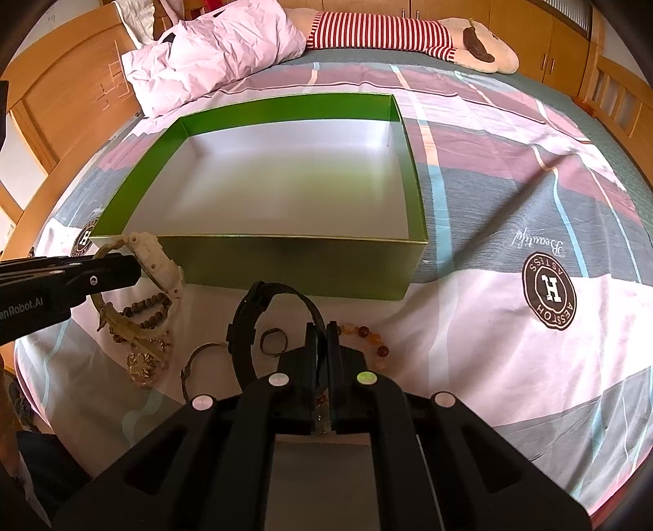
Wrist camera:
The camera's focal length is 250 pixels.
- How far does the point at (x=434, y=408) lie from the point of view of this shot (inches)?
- 2.4 inches.
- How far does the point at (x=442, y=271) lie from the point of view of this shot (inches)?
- 7.5 inches.
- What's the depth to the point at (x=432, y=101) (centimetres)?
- 36.5 centimetres.
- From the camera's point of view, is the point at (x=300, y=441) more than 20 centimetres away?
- No.
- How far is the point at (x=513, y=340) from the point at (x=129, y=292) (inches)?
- 14.2 inches.
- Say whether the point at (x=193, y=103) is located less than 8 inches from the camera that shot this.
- No.
